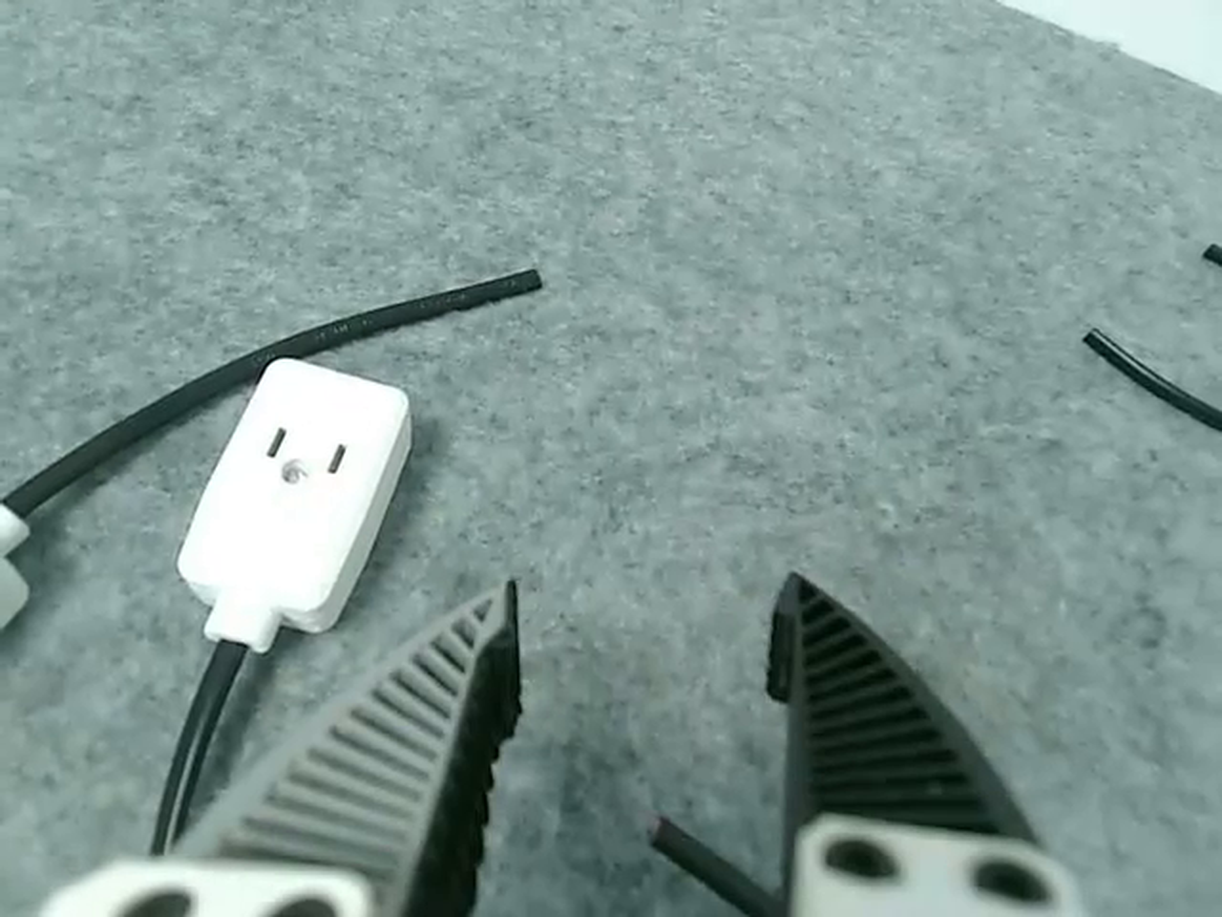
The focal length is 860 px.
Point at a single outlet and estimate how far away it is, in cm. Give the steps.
Position in the image: (294, 499)
Edges: (253, 602), (347, 377)
Apparent size = sqrt((347 - 253)**2 + (602 - 377)**2) = 244 px
Physical size ~ 4.7 cm
Distance from the camera = focal length * physical size / apparent size = 860 * 4.7 / 244 = 16.6 cm
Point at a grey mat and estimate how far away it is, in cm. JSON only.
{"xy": [862, 287], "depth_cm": 24.0}
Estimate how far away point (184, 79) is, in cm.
23.6
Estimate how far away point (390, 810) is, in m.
0.082
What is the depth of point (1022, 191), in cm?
27.5
